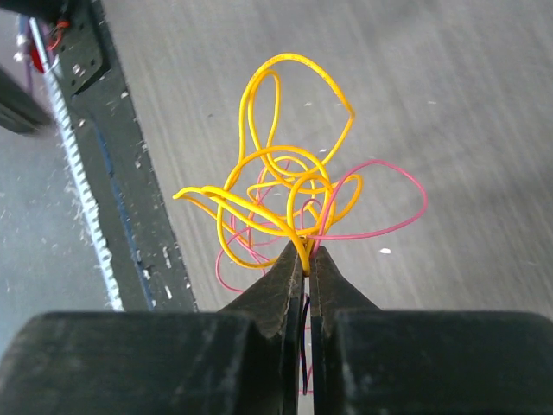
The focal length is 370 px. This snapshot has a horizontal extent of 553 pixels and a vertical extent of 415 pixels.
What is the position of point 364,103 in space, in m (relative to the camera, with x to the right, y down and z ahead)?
(0.057, -0.068, 0.239)

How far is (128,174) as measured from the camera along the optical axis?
1.275ft

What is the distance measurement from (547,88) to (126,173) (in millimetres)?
360

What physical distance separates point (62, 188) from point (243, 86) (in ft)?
0.937

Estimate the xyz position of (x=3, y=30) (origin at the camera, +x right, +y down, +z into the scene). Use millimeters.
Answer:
(-340, -222, 503)

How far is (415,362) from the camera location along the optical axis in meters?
0.031

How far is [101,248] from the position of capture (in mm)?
425

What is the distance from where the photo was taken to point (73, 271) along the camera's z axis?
1.523 feet

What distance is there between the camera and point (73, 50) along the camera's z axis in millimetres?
411

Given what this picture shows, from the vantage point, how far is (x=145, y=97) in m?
0.363

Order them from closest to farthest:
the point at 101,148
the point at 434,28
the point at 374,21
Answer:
the point at 434,28
the point at 374,21
the point at 101,148

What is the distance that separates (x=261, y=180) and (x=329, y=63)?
9.8 cm

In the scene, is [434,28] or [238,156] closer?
[434,28]

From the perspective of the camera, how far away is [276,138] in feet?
0.922

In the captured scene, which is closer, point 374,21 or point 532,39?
point 532,39

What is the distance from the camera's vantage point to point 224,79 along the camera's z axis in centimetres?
30.5

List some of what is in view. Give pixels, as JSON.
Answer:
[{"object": "cables", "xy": [287, 186]}]

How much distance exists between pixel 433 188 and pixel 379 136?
0.048 meters
